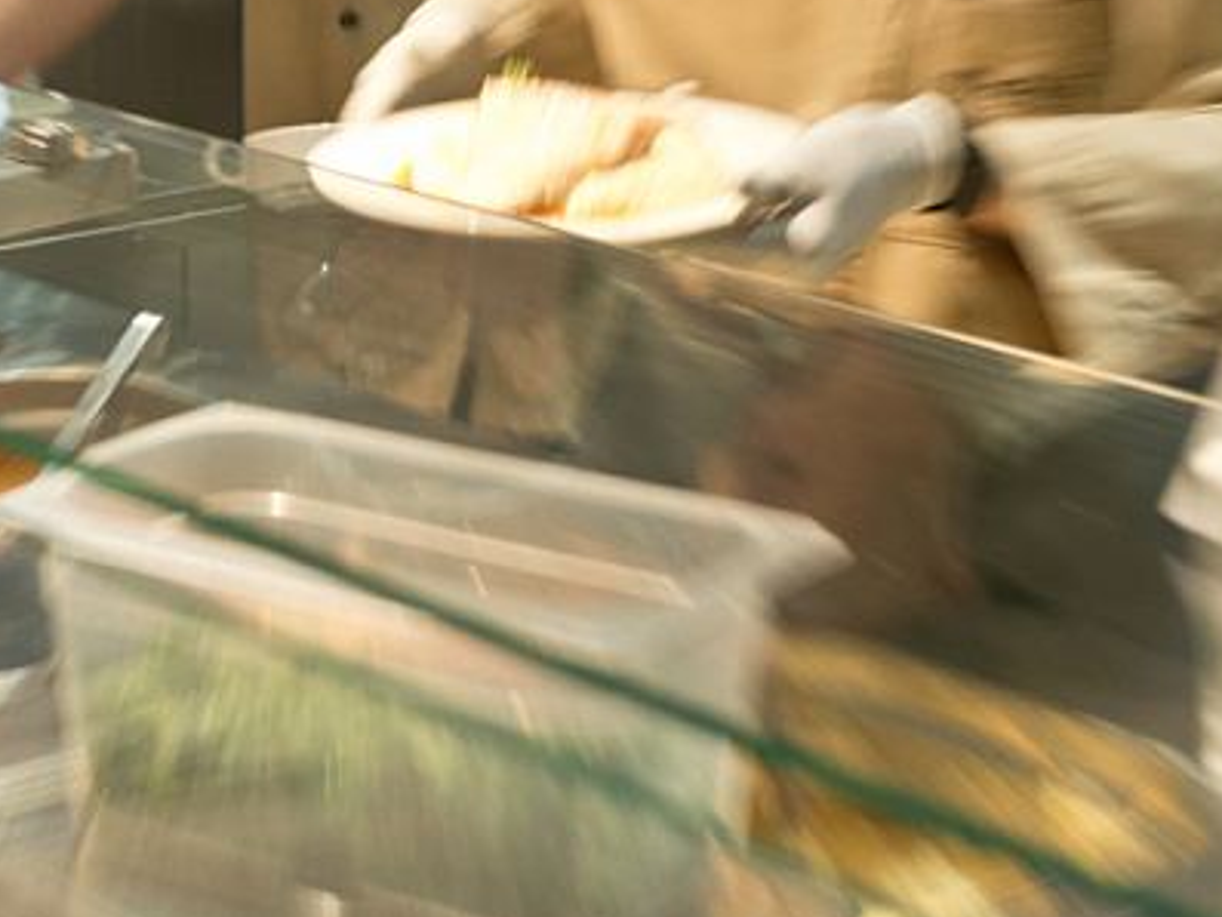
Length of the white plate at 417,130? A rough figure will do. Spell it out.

one foot

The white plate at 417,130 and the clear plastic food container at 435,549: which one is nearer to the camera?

the clear plastic food container

